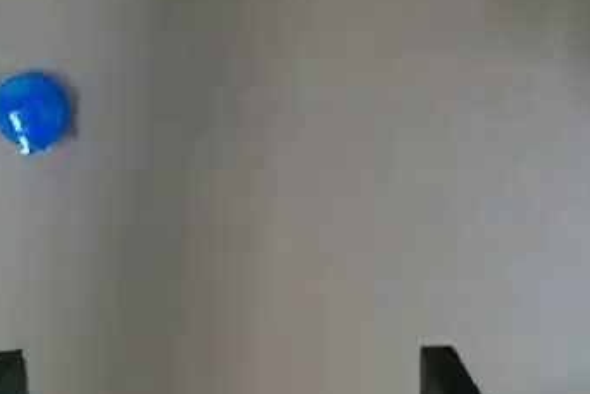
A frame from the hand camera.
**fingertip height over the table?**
408 millimetres.

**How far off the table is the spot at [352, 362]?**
0 millimetres.

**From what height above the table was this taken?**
555 millimetres.

